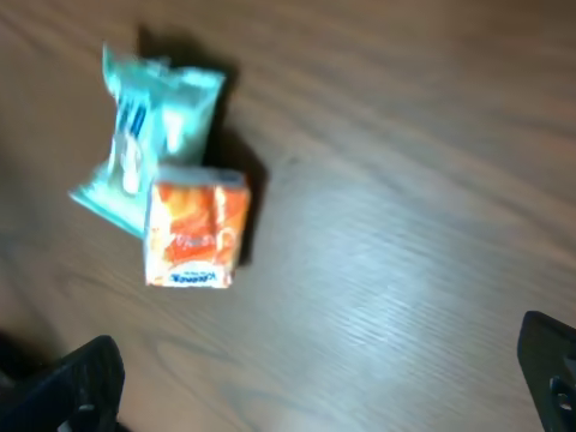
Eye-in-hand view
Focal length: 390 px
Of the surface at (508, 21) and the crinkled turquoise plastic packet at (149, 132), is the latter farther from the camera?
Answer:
yep
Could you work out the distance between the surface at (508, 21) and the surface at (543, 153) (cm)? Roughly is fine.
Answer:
6 centimeters
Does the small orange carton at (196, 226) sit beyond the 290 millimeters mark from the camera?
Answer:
nope
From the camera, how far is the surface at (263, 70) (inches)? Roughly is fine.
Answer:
8 inches
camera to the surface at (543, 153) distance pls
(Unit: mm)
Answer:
158 millimeters
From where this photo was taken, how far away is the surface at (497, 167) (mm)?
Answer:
168 millimeters
